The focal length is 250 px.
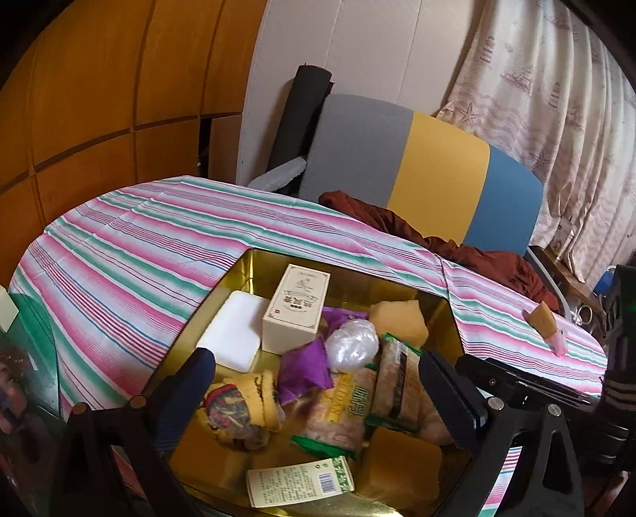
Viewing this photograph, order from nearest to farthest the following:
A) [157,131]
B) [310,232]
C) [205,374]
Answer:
[205,374] → [310,232] → [157,131]

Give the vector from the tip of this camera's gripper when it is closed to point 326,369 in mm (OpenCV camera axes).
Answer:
(10, 44, 71)

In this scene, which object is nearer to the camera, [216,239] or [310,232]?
[216,239]

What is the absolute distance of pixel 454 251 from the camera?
1.651 feet

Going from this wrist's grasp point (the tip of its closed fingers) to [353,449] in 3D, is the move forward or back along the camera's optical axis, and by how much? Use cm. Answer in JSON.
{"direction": "forward", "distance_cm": 2.9}

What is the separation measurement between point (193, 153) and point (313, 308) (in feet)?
3.387

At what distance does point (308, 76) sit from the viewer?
0.845m

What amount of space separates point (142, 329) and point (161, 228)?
23.8 centimetres

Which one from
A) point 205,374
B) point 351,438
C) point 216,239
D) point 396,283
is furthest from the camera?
point 216,239

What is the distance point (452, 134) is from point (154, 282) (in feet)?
3.692

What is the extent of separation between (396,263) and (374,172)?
63.5 centimetres

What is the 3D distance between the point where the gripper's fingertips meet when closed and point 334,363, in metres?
0.089

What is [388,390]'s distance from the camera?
0.667 feet

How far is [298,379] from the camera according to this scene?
7.50 inches

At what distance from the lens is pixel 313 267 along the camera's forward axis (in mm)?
309

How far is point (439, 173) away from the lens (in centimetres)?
84.0

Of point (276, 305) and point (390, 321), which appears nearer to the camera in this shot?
point (276, 305)

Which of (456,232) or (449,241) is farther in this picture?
(456,232)

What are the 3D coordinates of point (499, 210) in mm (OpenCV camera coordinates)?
(817, -300, 830)

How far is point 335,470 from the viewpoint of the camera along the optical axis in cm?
13.2

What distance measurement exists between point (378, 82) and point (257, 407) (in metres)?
1.317

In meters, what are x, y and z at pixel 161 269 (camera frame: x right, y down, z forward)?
(-0.229, -0.013, 0.309)

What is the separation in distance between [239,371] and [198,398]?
142 mm

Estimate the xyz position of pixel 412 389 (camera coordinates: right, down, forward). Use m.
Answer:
(0.096, 0.110, 0.210)

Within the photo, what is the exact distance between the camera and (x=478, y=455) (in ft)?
0.144

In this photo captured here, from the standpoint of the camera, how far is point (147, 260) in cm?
31.8

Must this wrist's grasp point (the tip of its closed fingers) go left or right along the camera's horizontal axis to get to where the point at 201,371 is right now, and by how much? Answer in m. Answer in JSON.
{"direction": "left", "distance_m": 0.049}
